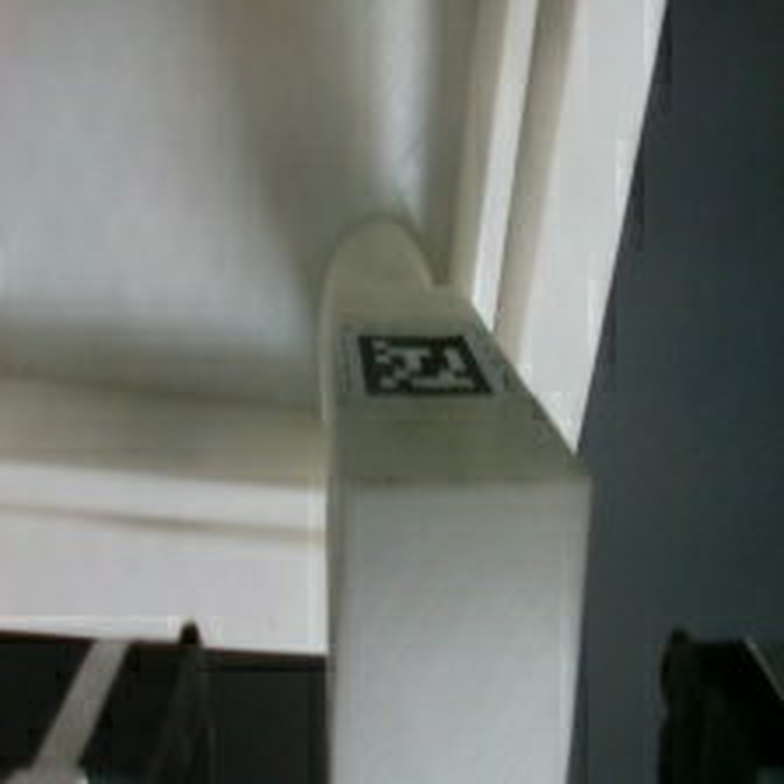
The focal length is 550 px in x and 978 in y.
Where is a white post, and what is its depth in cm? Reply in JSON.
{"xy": [460, 512], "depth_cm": 6.2}
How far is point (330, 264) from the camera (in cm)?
15.4
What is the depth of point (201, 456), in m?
0.141
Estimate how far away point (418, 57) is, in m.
0.144
